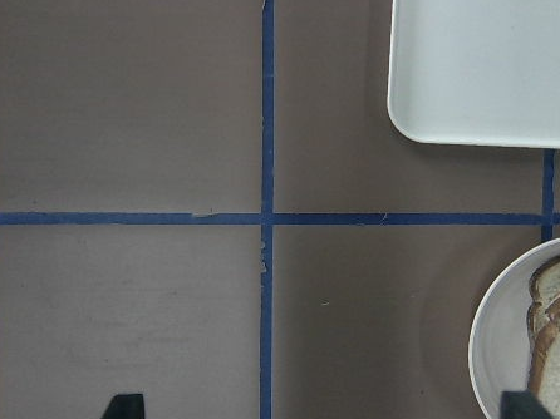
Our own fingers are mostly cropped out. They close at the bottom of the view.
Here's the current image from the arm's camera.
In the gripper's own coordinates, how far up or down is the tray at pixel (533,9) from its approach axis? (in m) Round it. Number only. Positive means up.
0.18
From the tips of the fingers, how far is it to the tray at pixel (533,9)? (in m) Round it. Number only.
0.44
